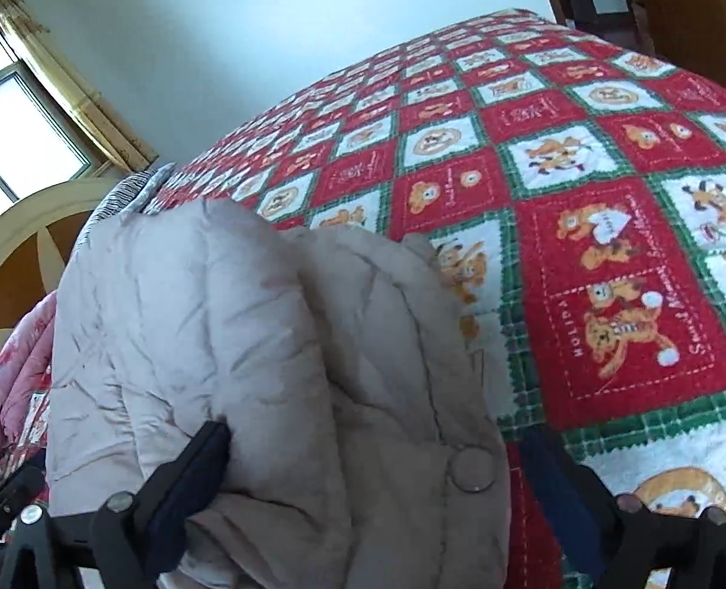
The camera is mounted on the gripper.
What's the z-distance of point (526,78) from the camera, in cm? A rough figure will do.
35cm

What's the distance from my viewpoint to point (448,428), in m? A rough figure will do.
0.12m

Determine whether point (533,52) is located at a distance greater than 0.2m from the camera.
Yes

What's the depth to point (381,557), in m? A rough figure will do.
0.09m

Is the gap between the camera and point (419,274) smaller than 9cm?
No

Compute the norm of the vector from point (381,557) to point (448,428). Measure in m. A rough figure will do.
0.05m

